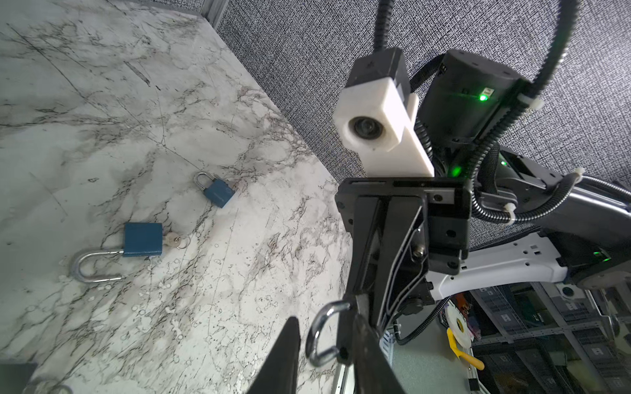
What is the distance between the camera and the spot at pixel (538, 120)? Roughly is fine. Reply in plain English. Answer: Maybe 0.51 metres.
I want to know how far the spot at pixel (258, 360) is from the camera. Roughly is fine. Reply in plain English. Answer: I'd say 0.29 metres.
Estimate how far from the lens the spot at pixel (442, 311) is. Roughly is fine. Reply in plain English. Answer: The spot at pixel (442, 311) sits about 0.72 metres away.
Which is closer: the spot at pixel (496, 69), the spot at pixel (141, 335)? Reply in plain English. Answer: The nearer one is the spot at pixel (496, 69).
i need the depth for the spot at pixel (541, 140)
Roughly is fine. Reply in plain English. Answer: Maybe 0.53 metres.
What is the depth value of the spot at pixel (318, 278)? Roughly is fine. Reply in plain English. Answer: I'd estimate 0.43 metres.
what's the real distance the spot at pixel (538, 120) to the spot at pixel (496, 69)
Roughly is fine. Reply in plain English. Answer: Roughly 0.50 metres in a straight line.
